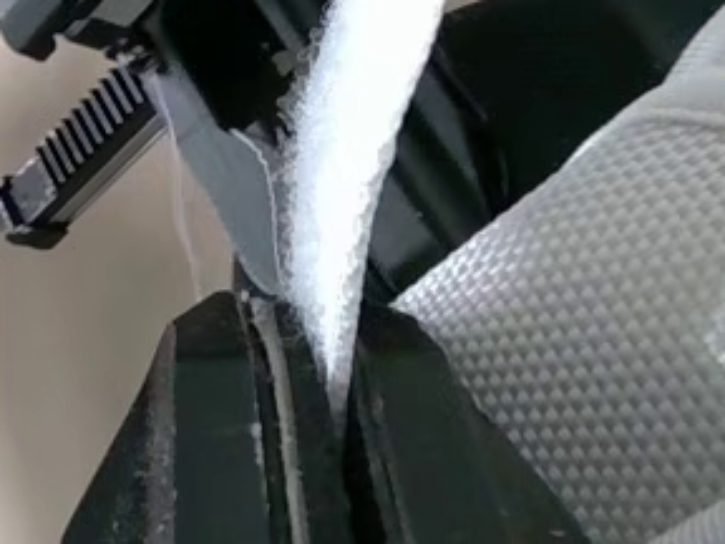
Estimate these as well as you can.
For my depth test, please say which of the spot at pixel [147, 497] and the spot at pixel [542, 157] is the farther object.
the spot at pixel [542, 157]

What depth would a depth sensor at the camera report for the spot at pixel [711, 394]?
8.4 centimetres

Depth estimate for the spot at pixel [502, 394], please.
8.6 centimetres

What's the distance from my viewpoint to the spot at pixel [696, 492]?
8.3 centimetres

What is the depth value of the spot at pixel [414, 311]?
9.4 centimetres

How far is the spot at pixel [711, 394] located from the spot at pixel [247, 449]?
4.0 centimetres

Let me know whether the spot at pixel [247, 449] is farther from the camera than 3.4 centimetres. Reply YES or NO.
YES

